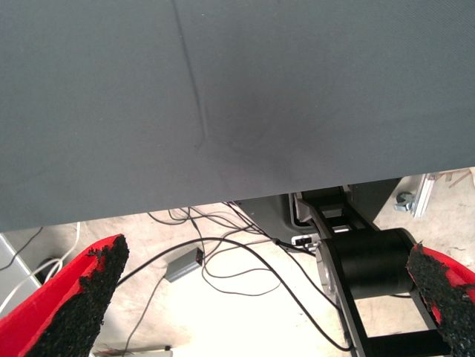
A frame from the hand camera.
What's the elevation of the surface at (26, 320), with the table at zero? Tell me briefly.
It's 20.4 cm up.
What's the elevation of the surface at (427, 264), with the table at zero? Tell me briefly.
Its height is 18.1 cm.
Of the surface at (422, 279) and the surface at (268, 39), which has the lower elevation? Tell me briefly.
It's the surface at (268, 39).
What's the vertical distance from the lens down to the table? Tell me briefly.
The camera is at 24.1 cm.
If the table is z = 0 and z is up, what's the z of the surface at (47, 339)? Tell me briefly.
It's 20.8 cm up.
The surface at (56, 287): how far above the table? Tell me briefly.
Its height is 19.5 cm.
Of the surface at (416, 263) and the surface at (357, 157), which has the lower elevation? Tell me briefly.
The surface at (357, 157) is lower.
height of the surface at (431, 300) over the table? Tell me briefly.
Its height is 18.9 cm.
